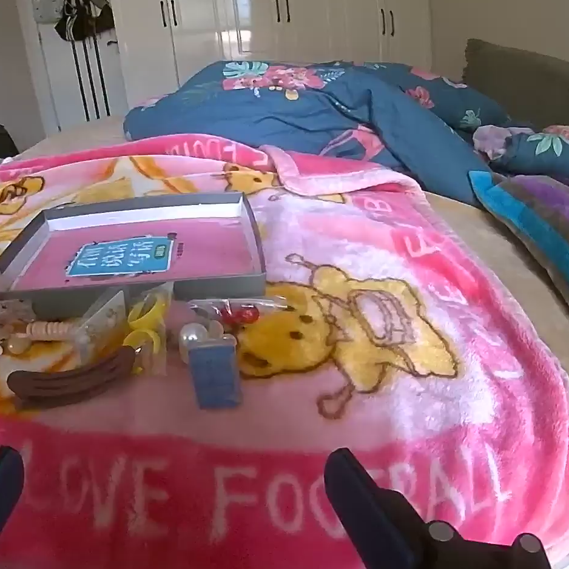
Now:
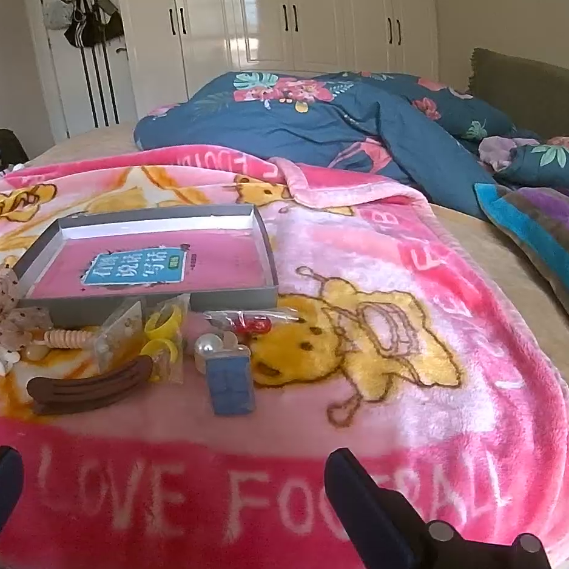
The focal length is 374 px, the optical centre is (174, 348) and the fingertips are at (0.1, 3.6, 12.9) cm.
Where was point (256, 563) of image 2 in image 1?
[244, 562]
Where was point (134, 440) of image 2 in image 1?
[116, 435]
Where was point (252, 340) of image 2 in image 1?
[240, 330]
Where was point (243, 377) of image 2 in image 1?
[228, 368]
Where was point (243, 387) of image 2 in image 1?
[228, 378]
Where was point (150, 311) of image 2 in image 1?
[133, 301]
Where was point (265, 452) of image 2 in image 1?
[252, 446]
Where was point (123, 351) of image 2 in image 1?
[105, 342]
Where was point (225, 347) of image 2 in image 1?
[210, 336]
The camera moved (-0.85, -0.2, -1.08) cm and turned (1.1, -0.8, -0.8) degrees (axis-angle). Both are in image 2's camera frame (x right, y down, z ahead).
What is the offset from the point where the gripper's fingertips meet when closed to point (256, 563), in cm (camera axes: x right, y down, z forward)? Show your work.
Same point in image 1: (244, 562)
Lens distortion: too large to triangulate
Estimated depth ≈ 20.2 cm
Right of the camera ≈ 5.2 cm
Down from the camera ≈ 13.5 cm
From the fingertips = (right, down, depth) - fingertips = (5.2, 13.5, 20.2) - (0.1, 3.6, 12.9) = (5.1, 9.9, 7.3) cm
Would closing now pinch that exact spot? no
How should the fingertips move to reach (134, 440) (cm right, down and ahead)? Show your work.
Same point in image 1: (116, 435)
Lens distortion: small
Without the rotation = (116, 435) rotated by (-1.1, 0.8, 0.8) degrees = (120, 442)
Shift in x = 120 - 134 = -14 px
Pixels from centre = 120 - 174 = -54 px
Depth = (focal length · move right - pixels from centre · move ahead) / shift = (374 · (-0.85) - (-54) · (-1.08)) / (-14) = (-317.9 - 58.32) / (-14) = -376.22 / (-14) = 26.9 cm
Right of the camera ≈ -2.9 cm
Down from the camera ≈ 6.8 cm
From the fingertips = (right, down, depth) - fingertips = (-2.9, 6.8, 26.9) - (0.1, 3.6, 12.9) = (-3.0, 3.2, 14.0) cm
Would closing now pinch that exact spot? no
